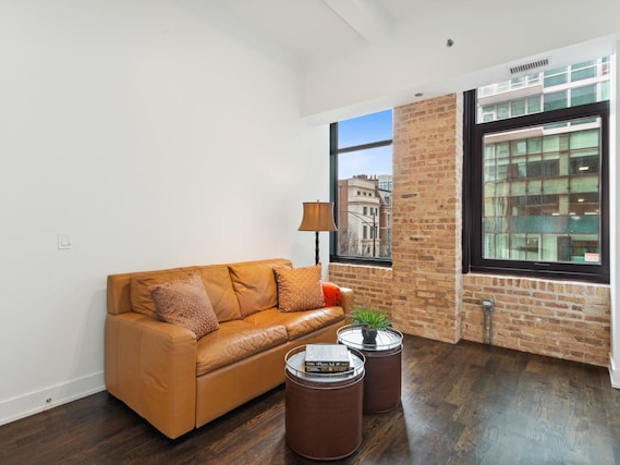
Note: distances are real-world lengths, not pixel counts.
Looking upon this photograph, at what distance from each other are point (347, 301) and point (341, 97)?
2.39 meters

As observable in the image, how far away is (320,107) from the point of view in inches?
167

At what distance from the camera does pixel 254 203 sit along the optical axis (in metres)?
3.81

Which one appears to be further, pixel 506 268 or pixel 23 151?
pixel 506 268

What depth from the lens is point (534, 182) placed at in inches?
139

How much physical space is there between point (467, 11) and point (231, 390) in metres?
3.82

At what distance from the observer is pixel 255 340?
7.77ft

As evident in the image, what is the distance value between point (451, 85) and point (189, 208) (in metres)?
2.87

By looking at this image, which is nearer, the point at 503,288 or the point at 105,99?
the point at 105,99

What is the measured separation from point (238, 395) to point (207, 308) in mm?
629

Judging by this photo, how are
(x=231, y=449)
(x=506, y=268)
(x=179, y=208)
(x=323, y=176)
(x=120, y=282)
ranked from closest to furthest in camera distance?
(x=231, y=449) → (x=120, y=282) → (x=179, y=208) → (x=506, y=268) → (x=323, y=176)

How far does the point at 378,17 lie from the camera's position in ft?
11.2

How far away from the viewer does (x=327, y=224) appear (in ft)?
12.7

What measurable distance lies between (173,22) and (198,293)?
7.97ft

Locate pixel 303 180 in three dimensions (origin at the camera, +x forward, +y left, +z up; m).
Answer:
(4.48, 0.09, 0.70)

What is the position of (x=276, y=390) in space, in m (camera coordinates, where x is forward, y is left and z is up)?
(2.63, 0.27, -1.24)

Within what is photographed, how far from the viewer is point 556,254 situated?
136 inches

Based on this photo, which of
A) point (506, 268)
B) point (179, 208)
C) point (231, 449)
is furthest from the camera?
point (506, 268)

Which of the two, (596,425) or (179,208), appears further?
(179,208)

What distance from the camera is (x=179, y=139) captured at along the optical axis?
3.06 meters

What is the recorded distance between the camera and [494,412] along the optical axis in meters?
2.29

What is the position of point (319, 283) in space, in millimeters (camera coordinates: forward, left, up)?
(3342, -96, -509)

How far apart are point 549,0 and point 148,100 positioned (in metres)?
3.44
